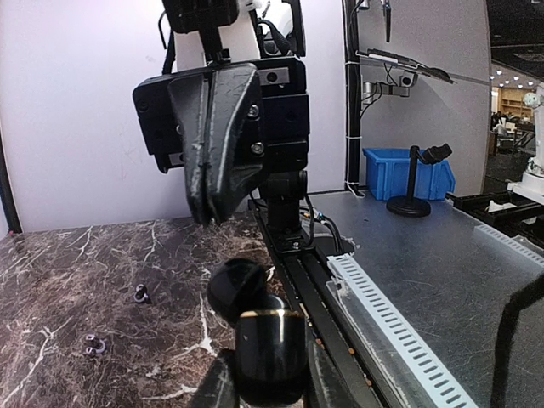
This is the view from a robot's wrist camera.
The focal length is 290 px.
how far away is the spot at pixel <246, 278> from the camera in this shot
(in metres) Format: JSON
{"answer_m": 0.086}
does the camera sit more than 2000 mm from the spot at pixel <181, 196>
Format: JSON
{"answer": false}
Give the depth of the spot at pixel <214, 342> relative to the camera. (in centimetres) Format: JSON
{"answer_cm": 30.4}
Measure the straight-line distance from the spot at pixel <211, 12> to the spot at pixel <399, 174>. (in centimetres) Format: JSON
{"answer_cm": 67.1}
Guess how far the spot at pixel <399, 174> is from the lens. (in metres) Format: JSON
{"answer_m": 0.680}
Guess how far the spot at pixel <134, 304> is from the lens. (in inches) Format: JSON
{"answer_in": 14.5}
